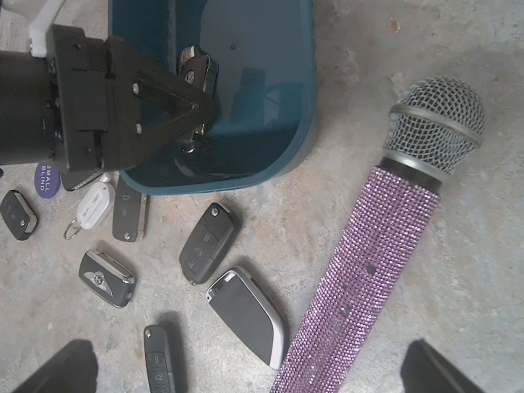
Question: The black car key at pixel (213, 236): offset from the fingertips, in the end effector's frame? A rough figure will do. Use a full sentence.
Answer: Measured from the fingertips in the gripper frame, the black car key at pixel (213, 236) lies 0.03 m to the left, 0.08 m down and 0.15 m forward.

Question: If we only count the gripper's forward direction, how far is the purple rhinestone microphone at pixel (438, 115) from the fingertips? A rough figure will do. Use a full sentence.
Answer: The along-axis distance from the fingertips to the purple rhinestone microphone at pixel (438, 115) works out to 0.10 m.

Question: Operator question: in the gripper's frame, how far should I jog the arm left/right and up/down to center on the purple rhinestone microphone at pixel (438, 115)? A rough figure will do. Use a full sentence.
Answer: The in-plane displacement from the gripper axis to the purple rhinestone microphone at pixel (438, 115) amounts to 0.10 m to the right and 0.04 m up.

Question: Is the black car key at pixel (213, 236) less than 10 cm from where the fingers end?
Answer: Nope.

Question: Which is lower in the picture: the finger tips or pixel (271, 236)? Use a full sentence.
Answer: The finger tips are lower in the picture.

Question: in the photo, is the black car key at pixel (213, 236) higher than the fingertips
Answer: Yep.

